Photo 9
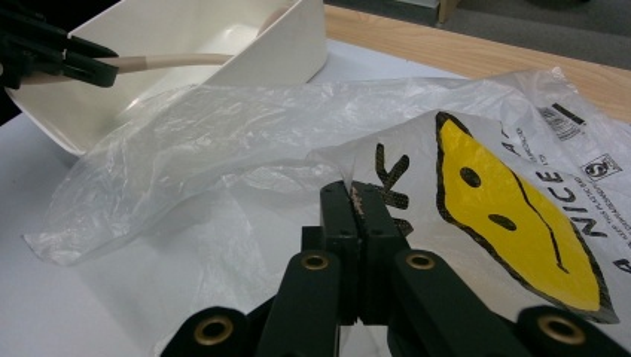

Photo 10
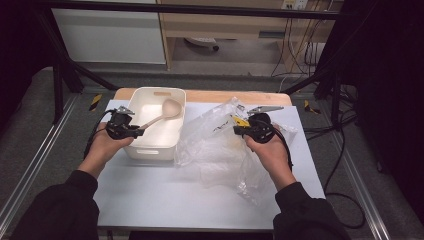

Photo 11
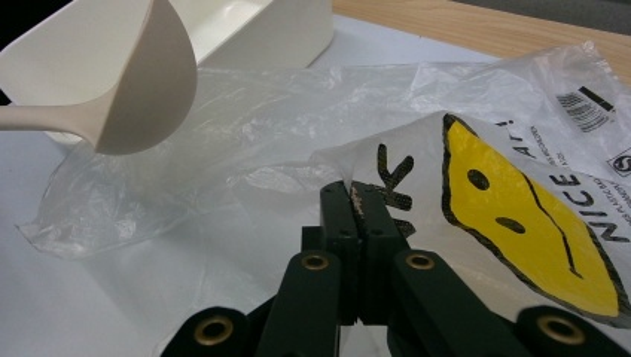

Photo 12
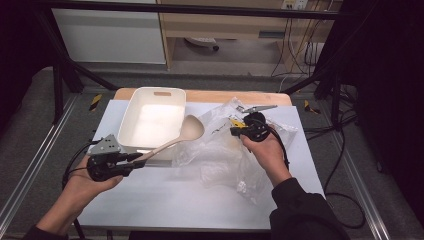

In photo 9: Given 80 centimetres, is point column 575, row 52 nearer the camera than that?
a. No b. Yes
a. No
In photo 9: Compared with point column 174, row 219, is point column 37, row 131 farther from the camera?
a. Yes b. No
a. Yes
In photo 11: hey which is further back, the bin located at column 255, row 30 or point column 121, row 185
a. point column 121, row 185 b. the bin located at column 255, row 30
a. point column 121, row 185
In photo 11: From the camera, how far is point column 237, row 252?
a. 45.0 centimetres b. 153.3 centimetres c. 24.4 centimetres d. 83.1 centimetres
c. 24.4 centimetres
